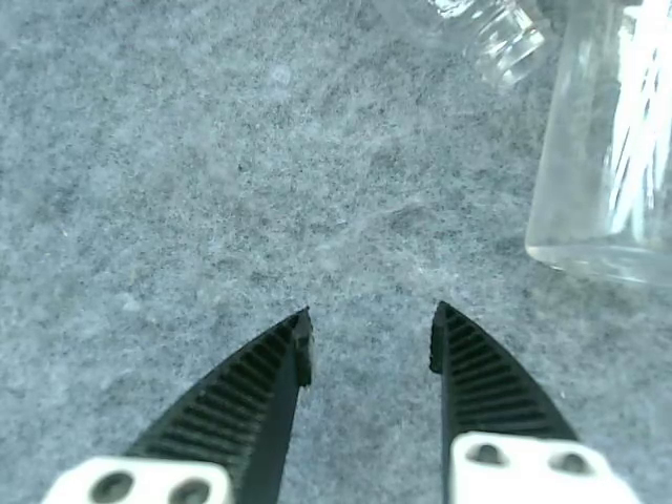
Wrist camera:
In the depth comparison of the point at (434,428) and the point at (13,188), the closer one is the point at (434,428).
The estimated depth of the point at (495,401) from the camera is 9 cm.
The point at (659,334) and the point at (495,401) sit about 7 cm from each other.
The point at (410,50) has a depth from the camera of 14 cm.
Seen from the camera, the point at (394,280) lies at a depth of 14 cm.
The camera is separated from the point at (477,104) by 14 cm.
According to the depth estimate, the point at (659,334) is 12 cm from the camera.
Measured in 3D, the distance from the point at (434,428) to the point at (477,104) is 9 cm.
